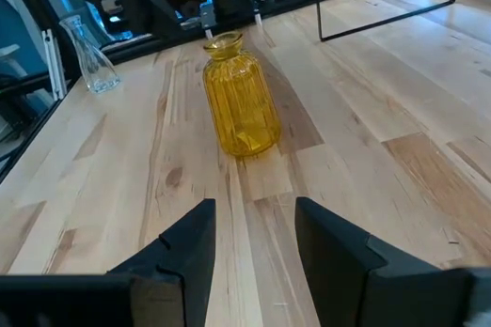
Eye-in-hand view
How long is the yellow vase @ (242, 104) at its longest point in centimeters? Answer: I'd put the yellow vase @ (242, 104) at 11.5 cm.
I'm about to grab the yellow vase @ (242, 104). How wide is it in centimeters? Answer: It's about 5.6 cm across.
How far from the camera would you say the yellow vase @ (242, 104) is in centimeters? Answer: The yellow vase @ (242, 104) sits about 27.5 cm away.
